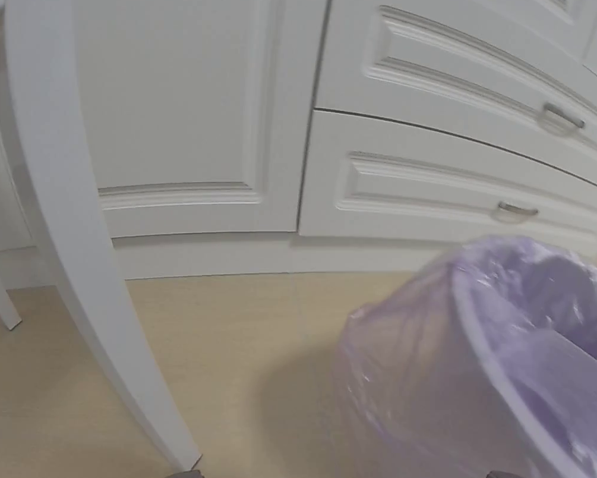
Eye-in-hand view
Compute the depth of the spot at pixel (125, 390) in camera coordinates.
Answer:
I'd say 161 mm.
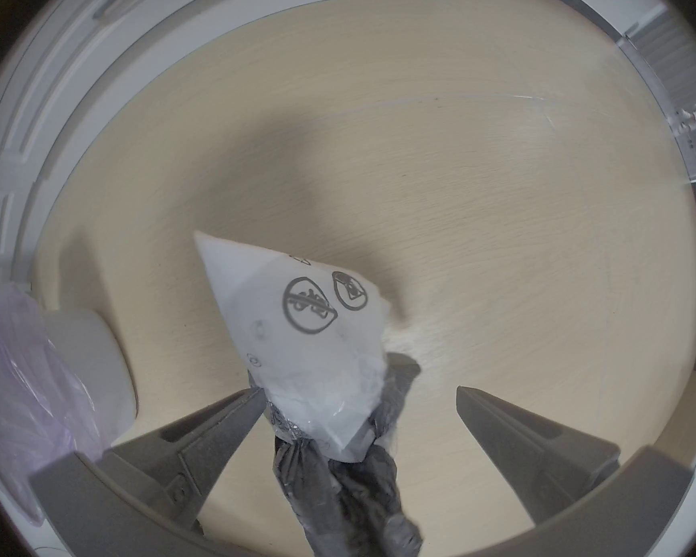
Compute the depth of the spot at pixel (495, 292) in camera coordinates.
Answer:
I'd say 147 mm.
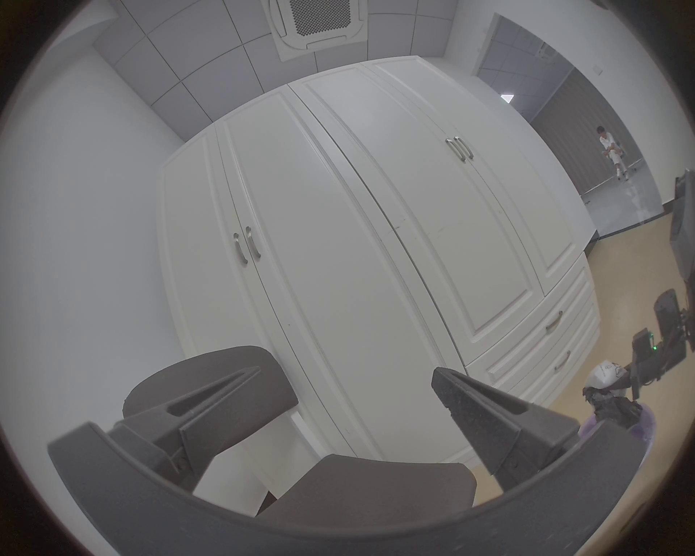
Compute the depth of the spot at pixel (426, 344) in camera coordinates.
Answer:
I'd say 463 mm.
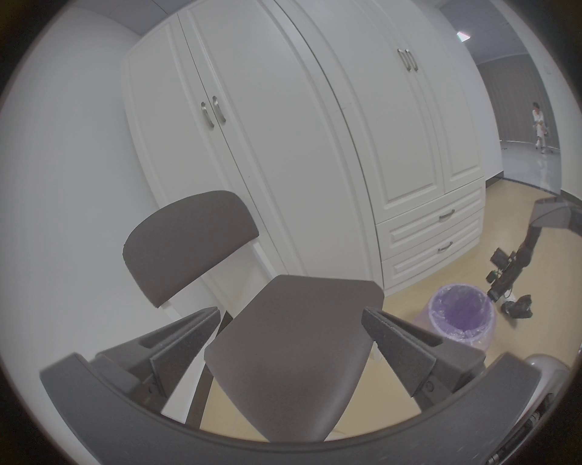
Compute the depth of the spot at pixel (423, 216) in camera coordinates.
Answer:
I'd say 558 mm.
